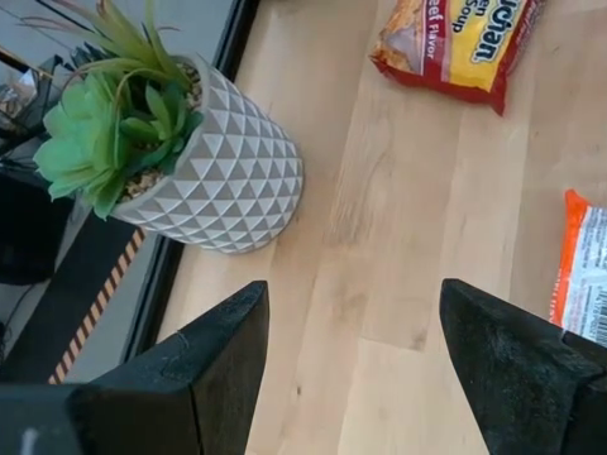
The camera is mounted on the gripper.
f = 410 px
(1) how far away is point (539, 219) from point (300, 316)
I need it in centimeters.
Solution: 18.2
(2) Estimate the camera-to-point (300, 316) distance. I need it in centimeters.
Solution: 32.0
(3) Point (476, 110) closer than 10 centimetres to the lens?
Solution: no
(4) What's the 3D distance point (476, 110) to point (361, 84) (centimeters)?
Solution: 10.7
